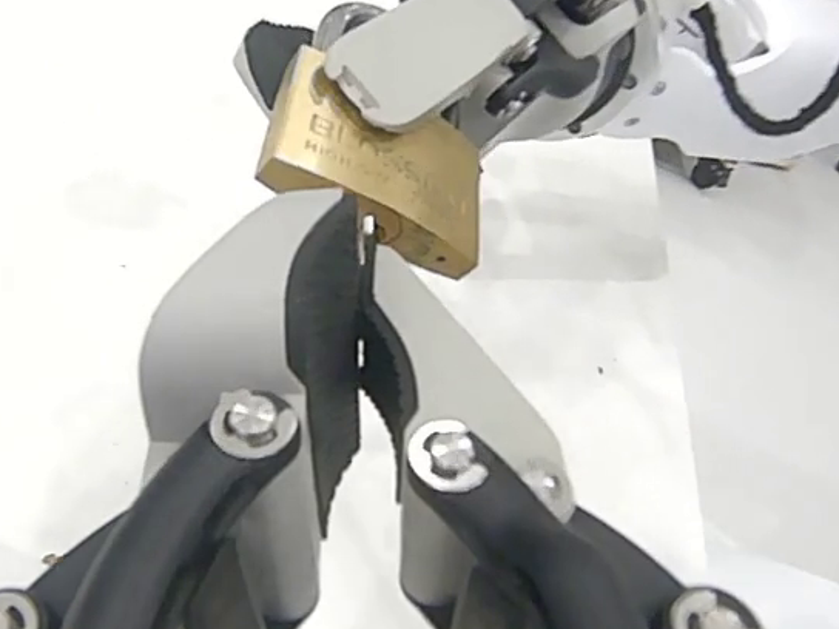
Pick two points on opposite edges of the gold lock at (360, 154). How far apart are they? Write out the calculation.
True size ≈ 4.5 cm
Edges: (273, 108), (479, 217)
Size in the image = sqrt((479 - 273)^2 + (217 - 108)^2) = 233 px
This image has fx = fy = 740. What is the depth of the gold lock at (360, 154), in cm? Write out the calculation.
Depth = focal length * true size / size in the image = 740 * 4.5 / 233 = 14.3 cm
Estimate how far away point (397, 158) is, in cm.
13.8
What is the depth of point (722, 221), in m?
1.986
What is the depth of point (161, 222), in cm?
33.4
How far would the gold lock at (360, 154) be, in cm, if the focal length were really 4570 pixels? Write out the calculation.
Depth = focal length * true size / size in the image = 4570 * 4.5 / 233 = 88.3 cm
